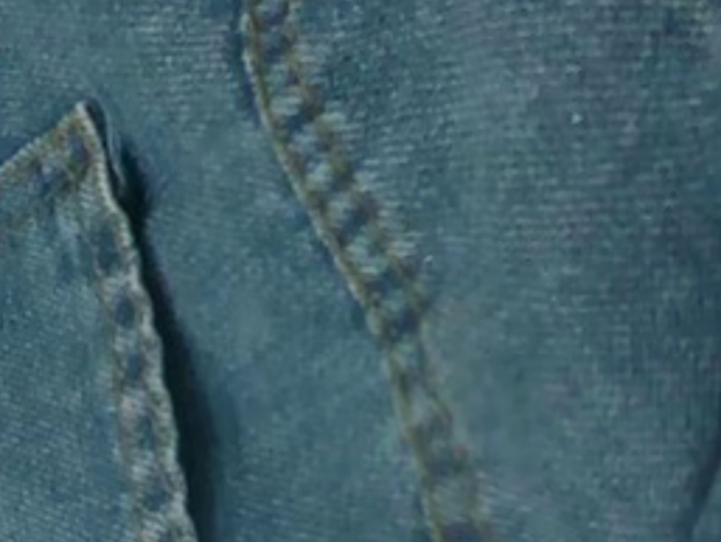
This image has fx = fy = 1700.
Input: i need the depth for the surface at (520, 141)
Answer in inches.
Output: 6.3 inches
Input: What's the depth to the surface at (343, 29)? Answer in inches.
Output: 6.9 inches
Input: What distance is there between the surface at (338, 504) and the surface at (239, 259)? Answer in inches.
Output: 1.2 inches
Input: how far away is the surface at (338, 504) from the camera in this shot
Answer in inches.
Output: 7.2 inches
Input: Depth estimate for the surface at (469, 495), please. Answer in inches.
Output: 6.7 inches
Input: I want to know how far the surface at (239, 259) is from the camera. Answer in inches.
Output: 7.5 inches
